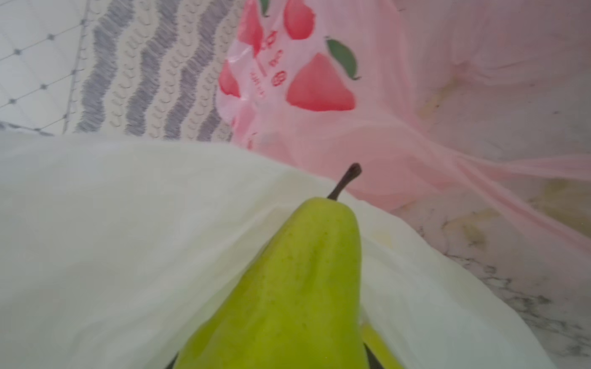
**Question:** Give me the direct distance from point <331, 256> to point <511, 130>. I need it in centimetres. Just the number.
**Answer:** 20.1

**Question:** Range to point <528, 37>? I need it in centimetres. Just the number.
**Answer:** 22.3

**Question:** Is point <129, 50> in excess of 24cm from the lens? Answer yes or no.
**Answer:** Yes.

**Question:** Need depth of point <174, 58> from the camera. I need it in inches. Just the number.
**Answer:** 15.3

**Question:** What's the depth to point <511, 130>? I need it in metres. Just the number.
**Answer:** 0.219

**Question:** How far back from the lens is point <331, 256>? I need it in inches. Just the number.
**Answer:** 3.4

